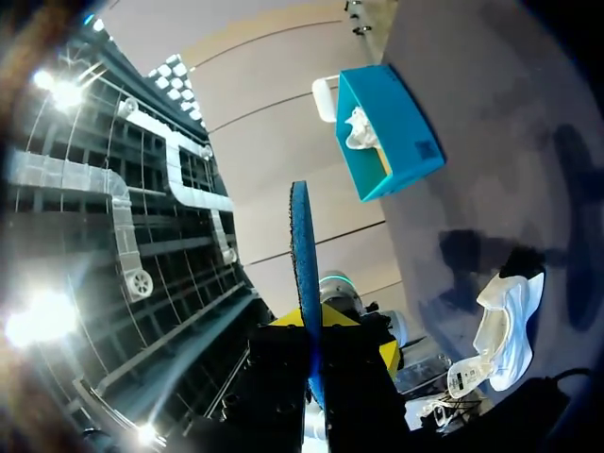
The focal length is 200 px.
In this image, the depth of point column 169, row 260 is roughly 3.72 m.
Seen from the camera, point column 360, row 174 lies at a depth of 0.72 m.
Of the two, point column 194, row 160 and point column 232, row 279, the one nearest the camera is point column 194, row 160.
